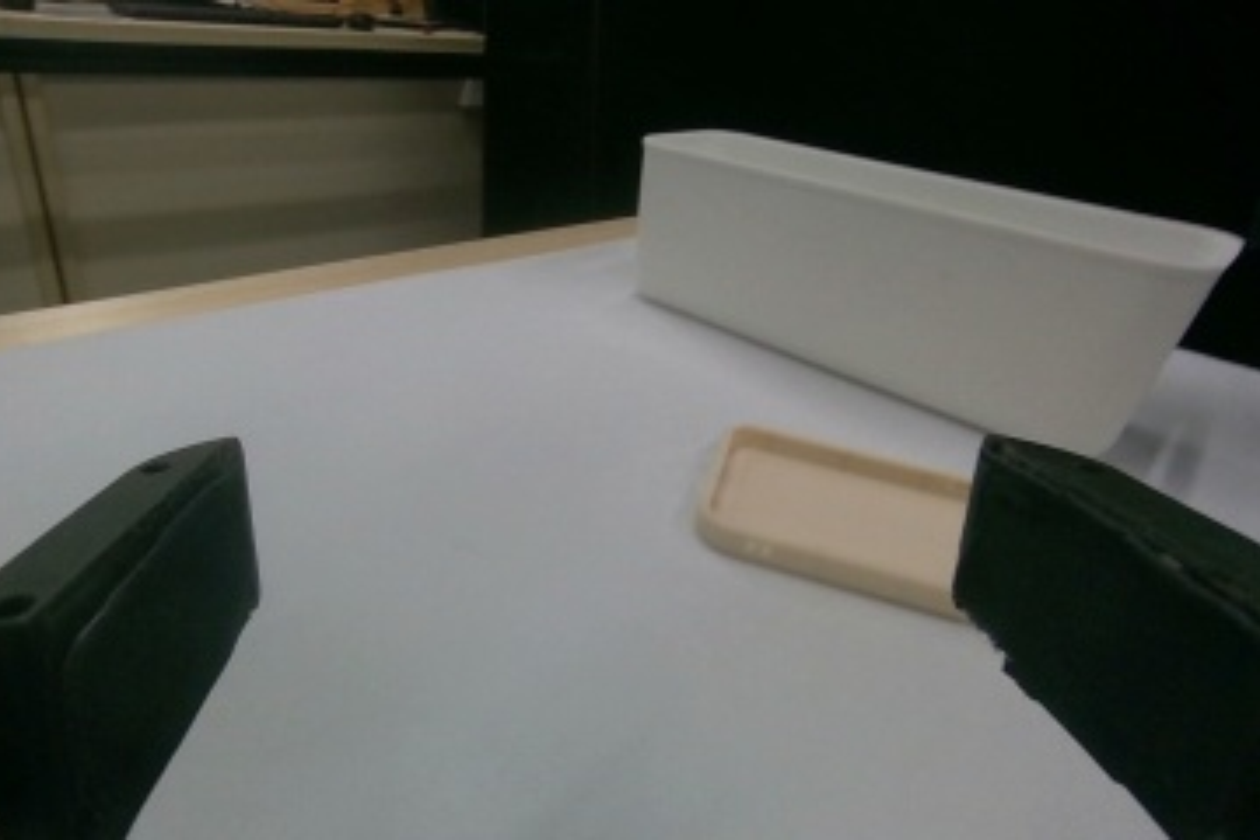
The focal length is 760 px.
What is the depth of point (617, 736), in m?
0.194
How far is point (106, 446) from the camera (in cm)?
28.3
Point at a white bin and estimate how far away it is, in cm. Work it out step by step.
Position in the image: (992, 299)
Edge pixels: (640, 236), (1171, 346)
Apparent span = √((1171 − 640)² + (346 − 236)²) = 542 px
Real span ≈ 25.5 cm
Depth = focal length × real span ÷ apparent span = 760 × 25.5 ÷ 542 = 35.8 cm
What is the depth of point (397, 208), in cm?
175.2
